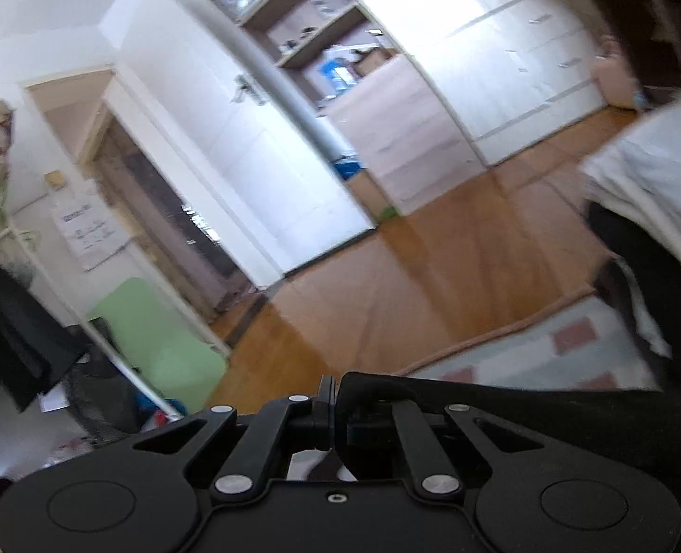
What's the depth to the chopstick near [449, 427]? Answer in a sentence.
No chopstick in view, so I can't say.
Between the surface at [584, 77] and the white door near [266, 165], how much farther out is the latter? Answer in a sentence.
Depth-wise, the white door near [266, 165] exceeds the surface at [584, 77] by 72 centimeters.
I want to know how far the surface at [360, 487] is from the surface at [123, 372]. Answer in a sentence.
As the crow flies, the surface at [360, 487] to the surface at [123, 372] is 123 centimeters.
Distance of the surface at [346, 181] from camera < 340 centimeters?
Yes
